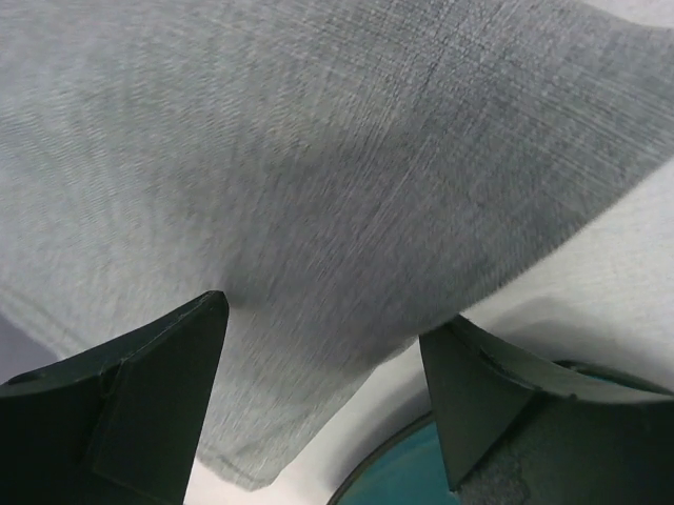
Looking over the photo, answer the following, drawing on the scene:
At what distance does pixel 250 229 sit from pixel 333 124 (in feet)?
0.18

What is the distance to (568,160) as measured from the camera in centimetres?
13.2

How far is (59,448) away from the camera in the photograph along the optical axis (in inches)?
2.48

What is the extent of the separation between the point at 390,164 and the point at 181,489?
118 mm

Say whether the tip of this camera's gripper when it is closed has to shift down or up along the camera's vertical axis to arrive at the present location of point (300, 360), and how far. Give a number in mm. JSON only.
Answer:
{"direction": "down", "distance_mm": 30}

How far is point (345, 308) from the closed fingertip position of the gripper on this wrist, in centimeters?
2.6

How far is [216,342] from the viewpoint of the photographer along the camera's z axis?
14.3 centimetres

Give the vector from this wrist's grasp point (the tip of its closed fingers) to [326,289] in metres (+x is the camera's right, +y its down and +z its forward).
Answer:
(0.002, -0.004, 0.021)

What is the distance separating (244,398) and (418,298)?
0.342 ft

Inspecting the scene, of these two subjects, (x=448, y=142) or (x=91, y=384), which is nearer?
(x=91, y=384)

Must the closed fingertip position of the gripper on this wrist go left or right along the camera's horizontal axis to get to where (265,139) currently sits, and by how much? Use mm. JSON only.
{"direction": "left", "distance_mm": 20}

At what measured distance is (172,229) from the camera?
176 millimetres

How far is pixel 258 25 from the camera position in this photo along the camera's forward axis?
5.17 inches

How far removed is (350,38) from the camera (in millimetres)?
128

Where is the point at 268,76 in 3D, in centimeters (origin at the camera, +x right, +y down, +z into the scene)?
(-2.2, -6.1, 13.8)

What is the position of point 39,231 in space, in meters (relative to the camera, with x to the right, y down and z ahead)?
(-0.139, -0.012, 0.193)

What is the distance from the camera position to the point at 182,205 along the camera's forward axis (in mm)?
170

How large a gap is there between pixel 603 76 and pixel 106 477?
15.9cm

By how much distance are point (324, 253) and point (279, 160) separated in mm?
39

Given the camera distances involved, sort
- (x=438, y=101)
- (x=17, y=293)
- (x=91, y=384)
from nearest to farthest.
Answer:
(x=91, y=384), (x=438, y=101), (x=17, y=293)

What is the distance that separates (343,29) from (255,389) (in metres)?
0.16

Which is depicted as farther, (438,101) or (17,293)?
(17,293)

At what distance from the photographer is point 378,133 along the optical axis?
0.14 m

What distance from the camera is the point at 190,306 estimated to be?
128 mm

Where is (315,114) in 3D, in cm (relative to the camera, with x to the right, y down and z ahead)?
(-0.7, -4.9, 14.1)

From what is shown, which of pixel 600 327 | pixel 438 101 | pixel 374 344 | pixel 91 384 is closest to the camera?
pixel 91 384

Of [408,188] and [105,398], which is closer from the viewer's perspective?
[105,398]
